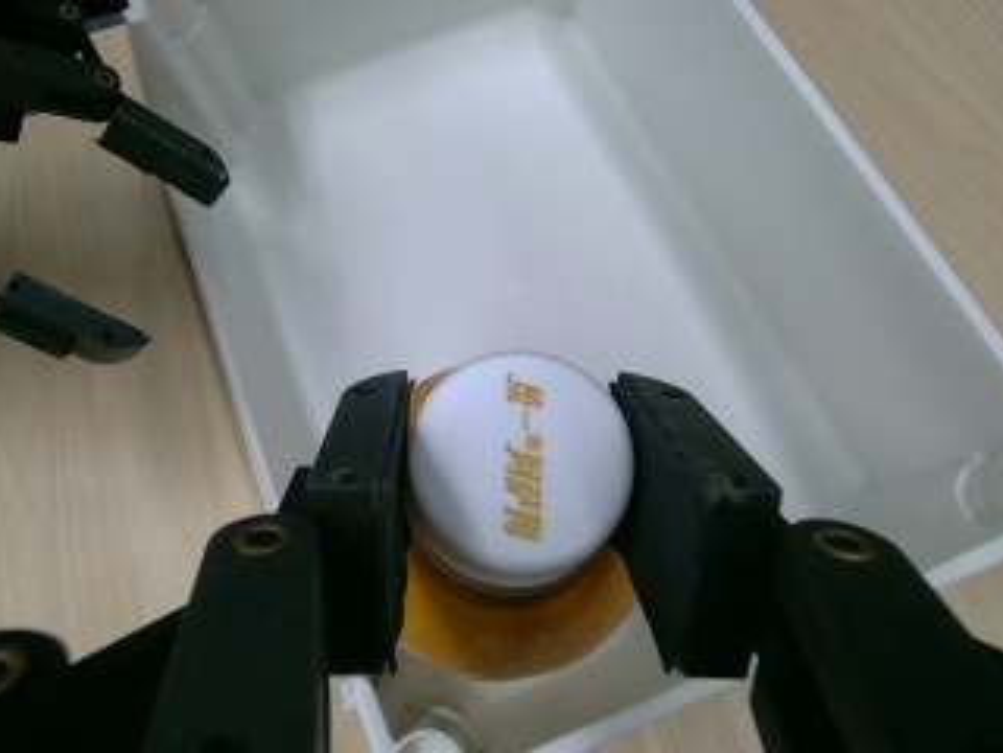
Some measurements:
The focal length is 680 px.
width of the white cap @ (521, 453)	1.1 inches
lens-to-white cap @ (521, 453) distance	3.3 inches
